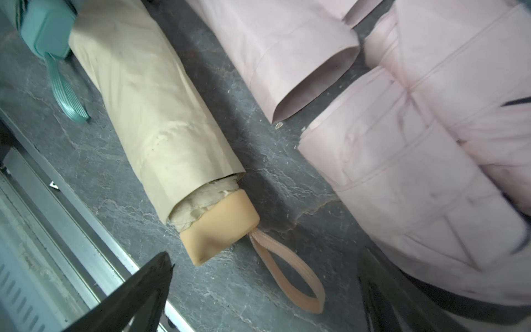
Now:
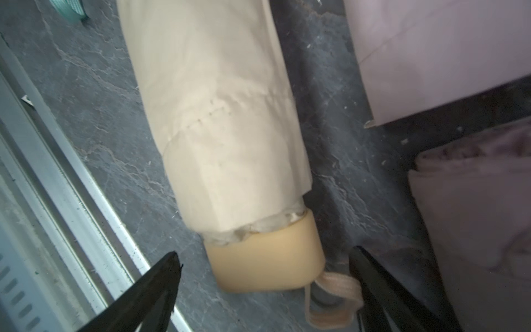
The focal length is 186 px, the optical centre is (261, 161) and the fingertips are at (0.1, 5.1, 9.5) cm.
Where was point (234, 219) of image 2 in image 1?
[178, 196]
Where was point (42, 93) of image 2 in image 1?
[63, 176]
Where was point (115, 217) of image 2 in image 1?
[122, 251]
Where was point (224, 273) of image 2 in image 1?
[191, 246]
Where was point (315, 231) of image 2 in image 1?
[246, 198]
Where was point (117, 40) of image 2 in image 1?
[110, 125]
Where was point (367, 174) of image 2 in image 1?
[287, 158]
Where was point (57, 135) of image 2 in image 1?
[76, 202]
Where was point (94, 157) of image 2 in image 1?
[103, 209]
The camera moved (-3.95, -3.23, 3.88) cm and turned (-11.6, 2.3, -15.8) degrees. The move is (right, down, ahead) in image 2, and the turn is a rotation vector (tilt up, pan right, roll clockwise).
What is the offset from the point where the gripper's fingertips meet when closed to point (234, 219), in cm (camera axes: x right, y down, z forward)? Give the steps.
Match in image 1: (178, 196)
Lens distortion: small
Corrected for the turn = (178, 196) rotated by (11.6, -2.3, 15.8) degrees = (168, 134)
Parallax in y = 134 - 219 = -85 px
Pixels from centre = 134 - 161 = -27 px
Depth = (focal length × move down - pixels from centre × move ahead) / parallax = (186 × (-3.23) - (-27) × 3.88) / (-85) = (-600.78 - (-104.76)) / (-85) = -496.02 / (-85) = 5.8 cm
Right of the camera = (x - centre x) × depth / focal length = (234 - 261) × 5.8 / 186 = -0.8 cm
Down from the camera = (y - centre y) × depth / focal length = (219 - 161) × 5.8 / 186 = 1.8 cm
From the fingertips = (right, down, depth) - fingertips = (-0.8, 1.8, 5.8) - (0.1, 5.1, 9.5) = (-0.9, -3.3, -3.7) cm
Would the fingertips close on that exact spot? no
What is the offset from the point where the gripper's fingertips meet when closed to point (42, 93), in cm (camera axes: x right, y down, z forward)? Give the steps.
Match in image 1: (63, 176)
Lens distortion: small, but non-square pixels can throw off triangulation
Estimated depth ≈ 13.3 cm
Right of the camera ≈ -15.7 cm
Down from the camera ≈ -4.5 cm
From the fingertips = (right, down, depth) - fingertips = (-15.7, -4.5, 13.3) - (0.1, 5.1, 9.5) = (-15.8, -9.6, 3.8) cm
Would the fingertips close on that exact spot? no
